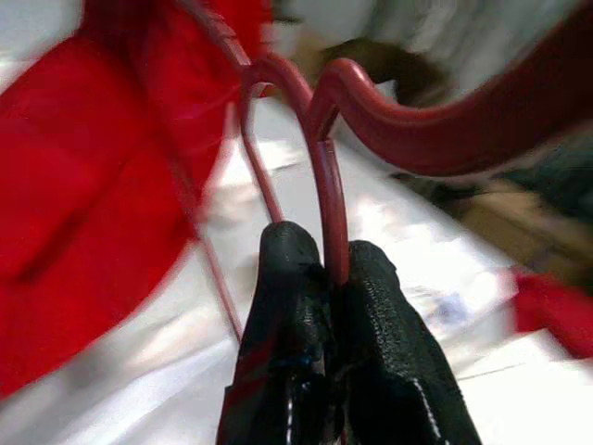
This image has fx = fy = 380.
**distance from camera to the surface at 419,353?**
6.0 cm

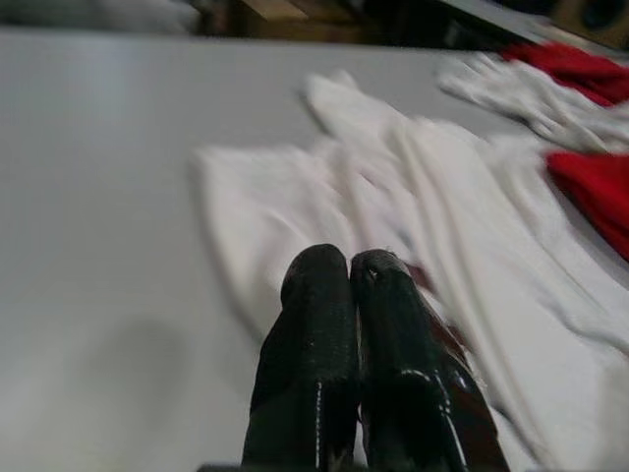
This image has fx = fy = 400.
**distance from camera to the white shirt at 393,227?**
24.0 cm

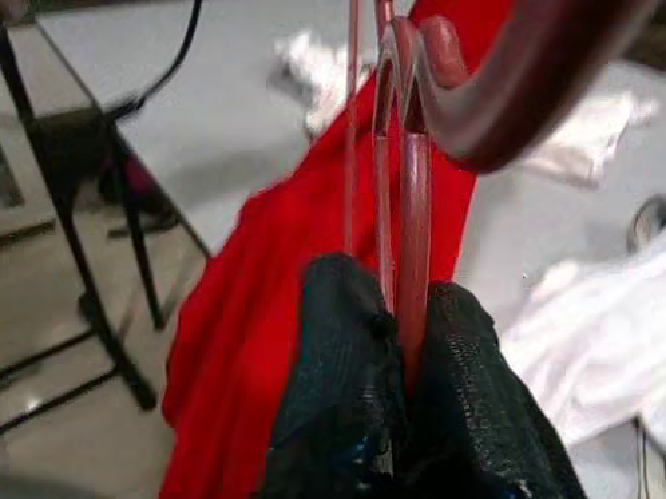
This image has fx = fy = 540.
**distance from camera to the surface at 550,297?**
35.8 cm

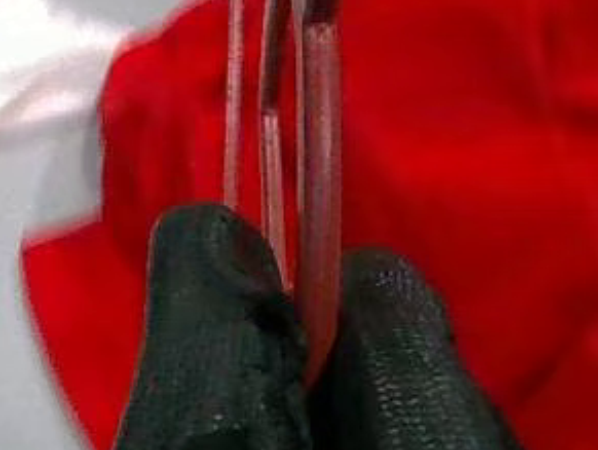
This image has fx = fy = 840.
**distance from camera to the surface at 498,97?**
25.2 cm

